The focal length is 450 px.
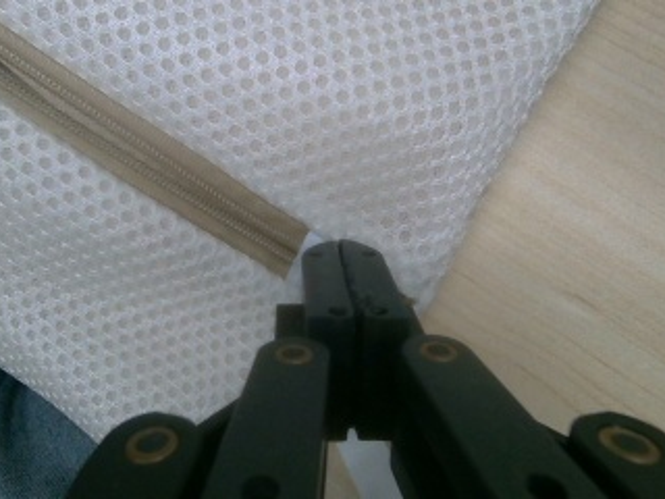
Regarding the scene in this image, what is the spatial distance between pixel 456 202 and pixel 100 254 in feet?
0.277

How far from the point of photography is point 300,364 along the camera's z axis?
60 mm

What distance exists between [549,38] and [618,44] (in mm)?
18

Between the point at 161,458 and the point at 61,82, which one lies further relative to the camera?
the point at 61,82

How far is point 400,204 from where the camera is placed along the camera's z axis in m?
0.112

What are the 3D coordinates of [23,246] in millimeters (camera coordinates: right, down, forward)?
(-81, -1, 112)

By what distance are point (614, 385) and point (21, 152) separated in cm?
15.7

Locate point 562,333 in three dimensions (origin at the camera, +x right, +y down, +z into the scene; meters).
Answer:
(0.055, 0.020, 0.113)

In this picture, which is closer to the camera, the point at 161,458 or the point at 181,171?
the point at 161,458

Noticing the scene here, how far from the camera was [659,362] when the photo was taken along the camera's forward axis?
0.367ft

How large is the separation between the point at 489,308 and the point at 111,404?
0.304 feet

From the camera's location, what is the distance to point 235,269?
9.8cm

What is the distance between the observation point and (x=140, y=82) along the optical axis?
10.9 centimetres

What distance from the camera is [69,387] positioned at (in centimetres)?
10.1

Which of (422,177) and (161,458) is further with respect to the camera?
(422,177)

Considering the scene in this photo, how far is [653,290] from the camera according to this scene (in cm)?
11.2

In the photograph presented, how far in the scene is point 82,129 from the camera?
111mm

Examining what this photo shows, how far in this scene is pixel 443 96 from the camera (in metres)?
0.109

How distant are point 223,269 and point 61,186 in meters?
0.049

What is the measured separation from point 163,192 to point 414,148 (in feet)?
0.197

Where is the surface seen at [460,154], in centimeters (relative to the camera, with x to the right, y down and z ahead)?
(3.0, -2.3, 11.1)
